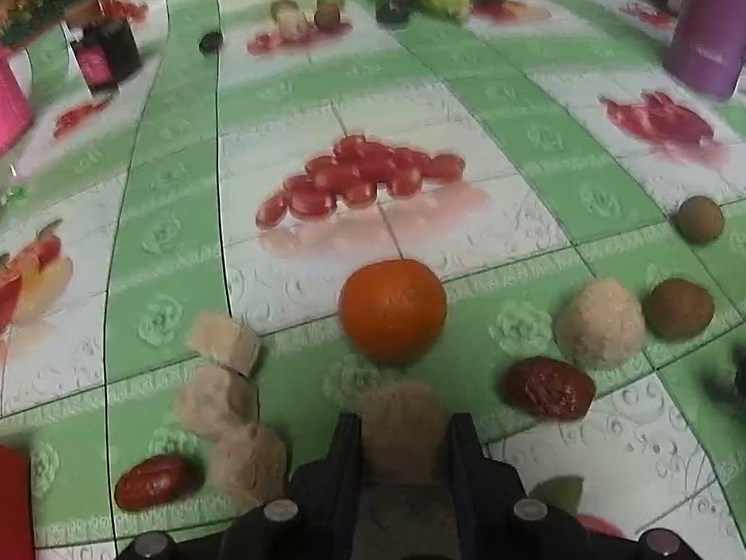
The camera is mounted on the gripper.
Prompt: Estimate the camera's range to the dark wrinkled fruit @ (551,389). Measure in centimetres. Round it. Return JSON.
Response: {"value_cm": 12}

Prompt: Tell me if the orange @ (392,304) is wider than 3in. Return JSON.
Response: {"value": false}

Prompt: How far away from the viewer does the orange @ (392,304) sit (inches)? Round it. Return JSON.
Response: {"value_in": 5}

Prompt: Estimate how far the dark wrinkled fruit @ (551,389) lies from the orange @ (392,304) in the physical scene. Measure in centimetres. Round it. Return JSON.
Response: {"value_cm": 5}

